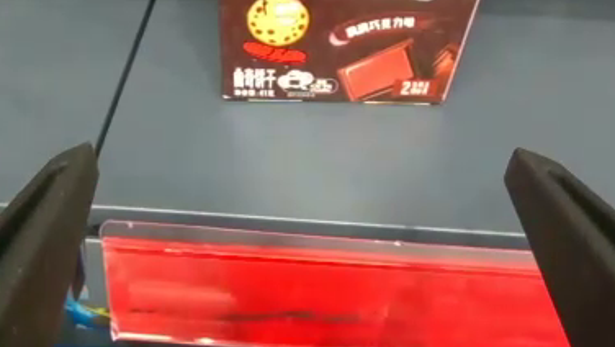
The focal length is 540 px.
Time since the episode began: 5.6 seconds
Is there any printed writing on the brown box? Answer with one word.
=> Yes
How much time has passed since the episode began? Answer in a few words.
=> 5.6 seconds
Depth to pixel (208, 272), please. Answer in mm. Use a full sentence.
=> The scene depth at pixel (208, 272) is 185 mm.
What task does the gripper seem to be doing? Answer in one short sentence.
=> It seems to be picking up or placing a packaged snack on a store shelf.
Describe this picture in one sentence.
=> Two dark gripper fingers frame a grey shelf with a brown cookie box on it and a bright red strip along its front edge.
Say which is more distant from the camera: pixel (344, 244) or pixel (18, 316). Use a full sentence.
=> Between pixel (344, 244) and pixel (18, 316), the one lying at greater depth is pixel (344, 244).
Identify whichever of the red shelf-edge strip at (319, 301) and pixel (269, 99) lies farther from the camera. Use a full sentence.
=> For the red shelf-edge strip at (319, 301) versus pixel (269, 99), the deeper object is pixel (269, 99).
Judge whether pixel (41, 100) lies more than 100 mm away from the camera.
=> Yes
